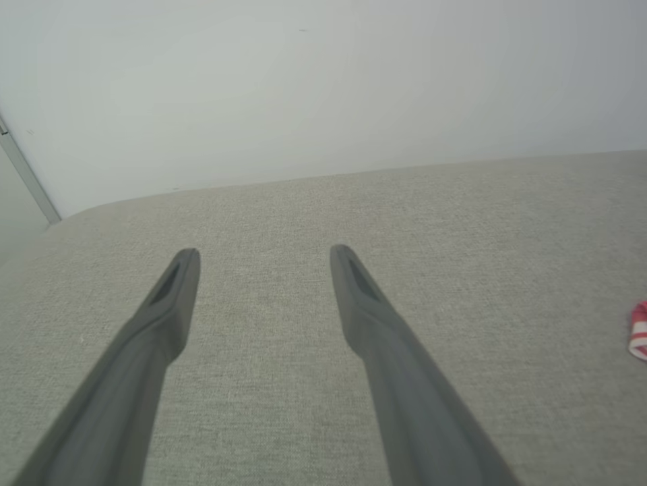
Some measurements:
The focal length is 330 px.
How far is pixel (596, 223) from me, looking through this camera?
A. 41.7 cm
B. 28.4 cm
B. 28.4 cm
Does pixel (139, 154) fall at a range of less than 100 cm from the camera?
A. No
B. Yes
B. Yes
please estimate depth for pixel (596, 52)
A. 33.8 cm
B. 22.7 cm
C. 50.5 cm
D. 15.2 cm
C. 50.5 cm
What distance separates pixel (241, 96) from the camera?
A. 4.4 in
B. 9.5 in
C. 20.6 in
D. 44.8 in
C. 20.6 in
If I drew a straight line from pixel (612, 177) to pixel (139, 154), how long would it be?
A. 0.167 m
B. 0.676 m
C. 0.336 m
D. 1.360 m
B. 0.676 m
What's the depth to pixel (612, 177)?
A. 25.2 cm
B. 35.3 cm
B. 35.3 cm
